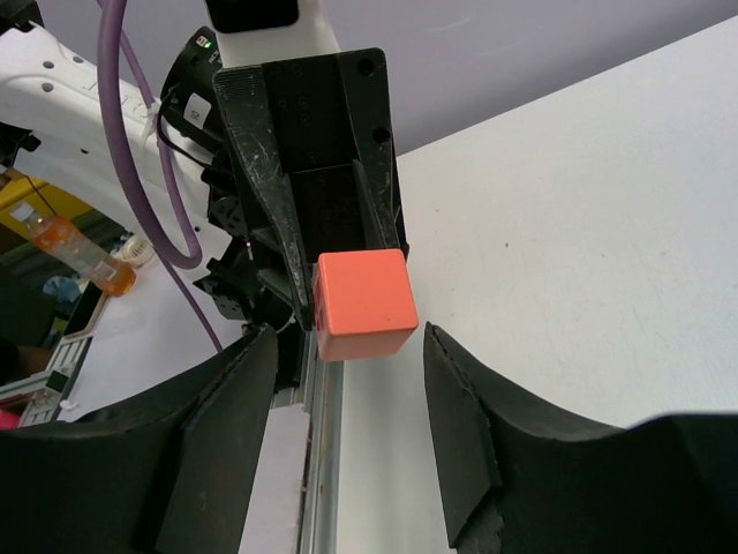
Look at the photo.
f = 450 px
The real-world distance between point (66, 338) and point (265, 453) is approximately 61.5 cm.
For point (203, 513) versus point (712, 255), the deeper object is point (712, 255).
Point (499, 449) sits 6.4 cm from the camera.
